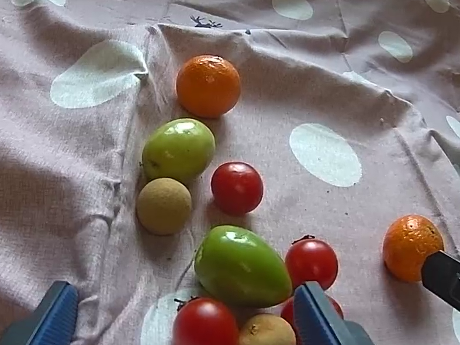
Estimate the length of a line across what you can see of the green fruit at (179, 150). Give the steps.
Real size ≈ 3.8 cm
Edges: (144, 146), (213, 154)
Size in the image = √((213 - 144)² + (154 - 146)²) = 69 px
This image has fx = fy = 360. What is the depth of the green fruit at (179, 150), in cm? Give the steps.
Distance from the camera = focal length · real size / size in the image = 360 · 3.8 / 69 = 19.8 cm
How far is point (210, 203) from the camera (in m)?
0.204
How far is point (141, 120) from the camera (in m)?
0.211
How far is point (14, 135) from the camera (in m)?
0.167
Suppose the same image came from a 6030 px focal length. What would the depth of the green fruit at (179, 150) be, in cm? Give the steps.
Distance from the camera = focal length · real size / size in the image = 6030 · 3.8 / 69 = 332.1 cm
